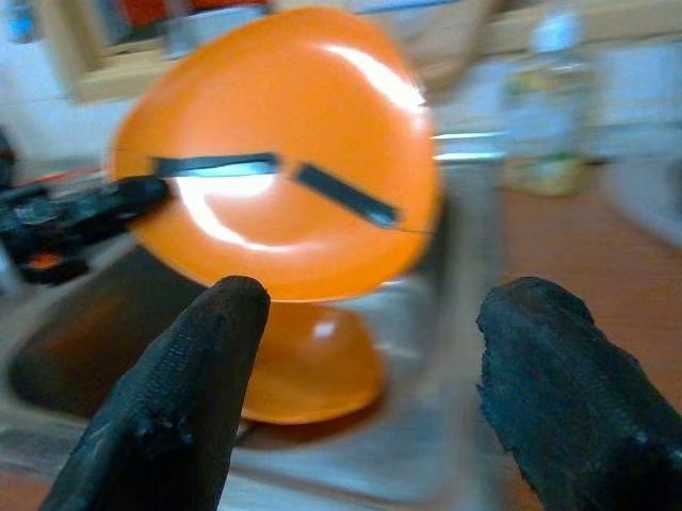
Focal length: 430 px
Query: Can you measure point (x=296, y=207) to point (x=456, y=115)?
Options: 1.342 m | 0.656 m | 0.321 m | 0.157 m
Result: 0.321 m
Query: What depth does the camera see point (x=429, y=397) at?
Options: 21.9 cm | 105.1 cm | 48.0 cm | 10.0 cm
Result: 21.9 cm
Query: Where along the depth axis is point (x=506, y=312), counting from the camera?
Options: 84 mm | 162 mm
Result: 84 mm
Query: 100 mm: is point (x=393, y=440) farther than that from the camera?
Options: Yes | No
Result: Yes
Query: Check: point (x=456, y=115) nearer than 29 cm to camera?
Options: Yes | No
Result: No
